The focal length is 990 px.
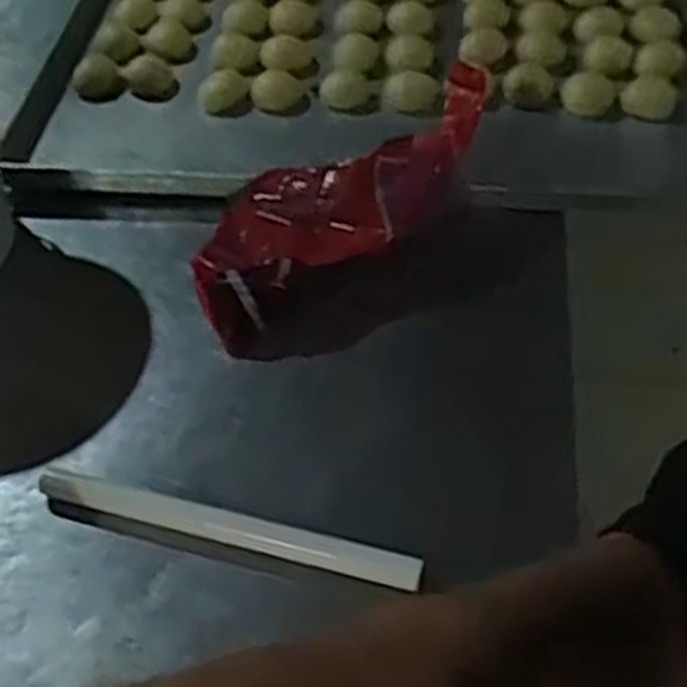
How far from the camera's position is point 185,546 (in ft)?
2.331

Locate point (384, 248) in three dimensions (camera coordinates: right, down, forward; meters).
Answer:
(0.034, -0.081, 0.854)

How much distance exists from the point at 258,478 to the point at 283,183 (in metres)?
0.268

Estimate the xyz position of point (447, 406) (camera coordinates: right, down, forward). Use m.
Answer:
(0.088, 0.053, 0.845)

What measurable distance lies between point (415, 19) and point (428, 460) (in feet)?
1.768

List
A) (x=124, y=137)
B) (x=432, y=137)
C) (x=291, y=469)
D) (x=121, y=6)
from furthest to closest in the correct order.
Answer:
(x=121, y=6) > (x=124, y=137) > (x=432, y=137) > (x=291, y=469)

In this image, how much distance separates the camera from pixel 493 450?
854 mm

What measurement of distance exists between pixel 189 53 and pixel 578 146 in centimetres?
47.3

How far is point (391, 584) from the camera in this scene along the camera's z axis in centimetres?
67.7

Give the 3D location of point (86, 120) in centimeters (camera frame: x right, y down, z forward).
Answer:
(-27.9, -24.2, 107.4)

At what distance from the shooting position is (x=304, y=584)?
2.250 feet

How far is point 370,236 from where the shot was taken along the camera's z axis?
85.1cm

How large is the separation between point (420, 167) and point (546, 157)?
0.417ft

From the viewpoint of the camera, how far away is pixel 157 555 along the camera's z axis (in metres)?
0.705

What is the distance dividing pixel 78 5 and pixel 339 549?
713 mm

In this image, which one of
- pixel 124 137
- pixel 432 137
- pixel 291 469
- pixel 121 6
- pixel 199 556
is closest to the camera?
pixel 199 556

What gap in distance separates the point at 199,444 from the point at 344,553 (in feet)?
0.526

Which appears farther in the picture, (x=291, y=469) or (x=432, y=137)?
(x=432, y=137)

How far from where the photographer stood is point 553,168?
3.047ft

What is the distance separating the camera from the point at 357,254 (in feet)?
2.743

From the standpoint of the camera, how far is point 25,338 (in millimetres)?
863

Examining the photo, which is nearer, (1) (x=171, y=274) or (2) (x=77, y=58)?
(1) (x=171, y=274)

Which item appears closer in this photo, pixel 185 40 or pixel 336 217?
pixel 336 217
